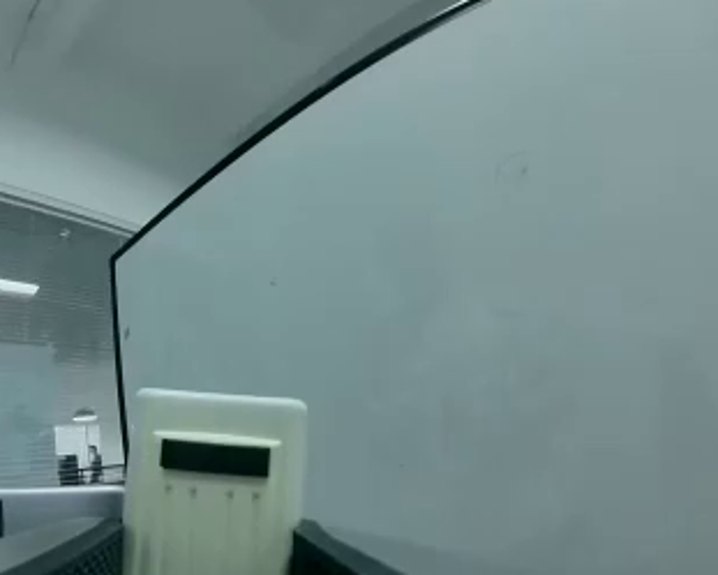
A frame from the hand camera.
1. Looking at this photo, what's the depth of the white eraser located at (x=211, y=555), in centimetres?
The white eraser located at (x=211, y=555) sits about 7.0 centimetres away.
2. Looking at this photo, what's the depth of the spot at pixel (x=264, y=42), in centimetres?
The spot at pixel (x=264, y=42) sits about 213.6 centimetres away.
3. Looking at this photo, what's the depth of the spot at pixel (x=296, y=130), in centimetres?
The spot at pixel (x=296, y=130) sits about 53.1 centimetres away.
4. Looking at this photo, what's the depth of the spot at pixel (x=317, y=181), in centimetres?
The spot at pixel (x=317, y=181) sits about 49.4 centimetres away.
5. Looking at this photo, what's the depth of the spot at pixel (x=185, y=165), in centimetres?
The spot at pixel (x=185, y=165) sits about 214.2 centimetres away.
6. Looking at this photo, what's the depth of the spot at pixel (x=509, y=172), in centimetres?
The spot at pixel (x=509, y=172) sits about 40.1 centimetres away.
